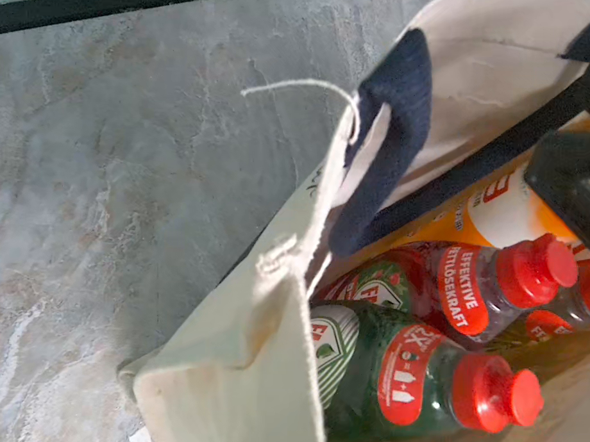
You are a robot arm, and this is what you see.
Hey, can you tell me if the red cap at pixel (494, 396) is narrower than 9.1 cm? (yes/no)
Yes
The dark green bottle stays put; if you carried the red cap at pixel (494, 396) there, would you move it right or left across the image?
Left
